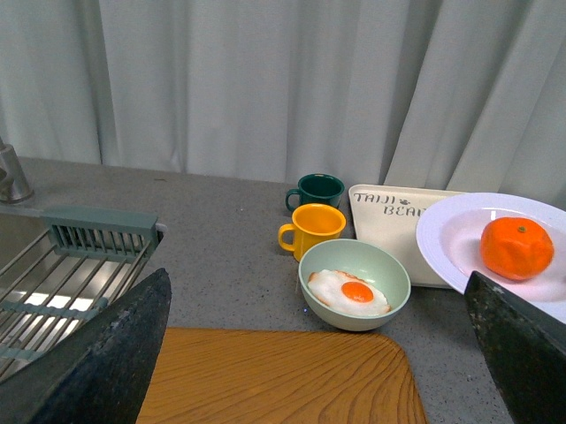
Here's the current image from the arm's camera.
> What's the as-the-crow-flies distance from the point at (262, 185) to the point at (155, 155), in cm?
23.2 cm
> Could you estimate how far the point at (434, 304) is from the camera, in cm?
47.2 cm
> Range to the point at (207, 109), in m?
0.660 m
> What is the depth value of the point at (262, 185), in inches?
28.2 in
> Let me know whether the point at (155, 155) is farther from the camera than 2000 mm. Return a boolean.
false
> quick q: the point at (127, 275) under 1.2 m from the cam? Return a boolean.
true
